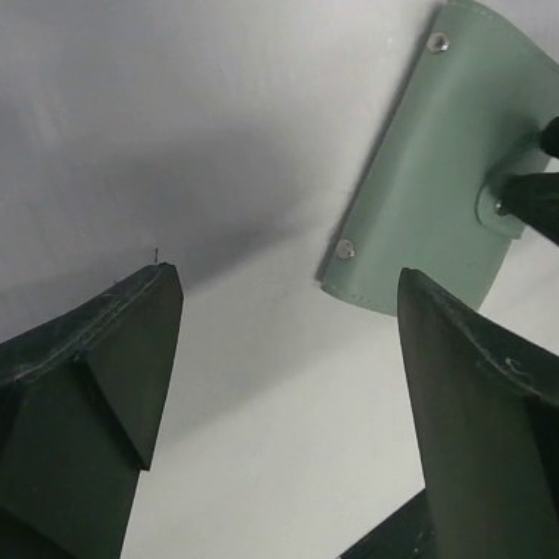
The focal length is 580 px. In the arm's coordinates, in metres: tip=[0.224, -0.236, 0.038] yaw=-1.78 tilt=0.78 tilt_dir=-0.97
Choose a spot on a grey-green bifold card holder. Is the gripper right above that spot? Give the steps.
Grey-green bifold card holder: pixel (484, 88)
Spot straight below the gripper: (236, 238)
Gap right in the picture ≈ 0.085 m
Gap up in the picture ≈ 0.039 m
Picture right, in the arm's axes = (cos(yaw), sin(yaw)) = (cos(-1.78), sin(-1.78)) = (-0.208, -0.978)
Picture up, in the arm's axes = (-sin(yaw), cos(yaw)) = (0.978, -0.208)
Move = gap right · picture right + gap up · picture up = 0.085 · (-0.208, -0.978) + 0.039 · (0.978, -0.208) = (0.020, -0.091) m
Target = tip + move = (0.224, -0.236) + (0.020, -0.091) = (0.244, -0.327) m
Distance to move = √(0.020² + (-0.091)²) = 0.093 m
Lined up (within 0.02 m)? 0.093 ≥ 0.02, so no
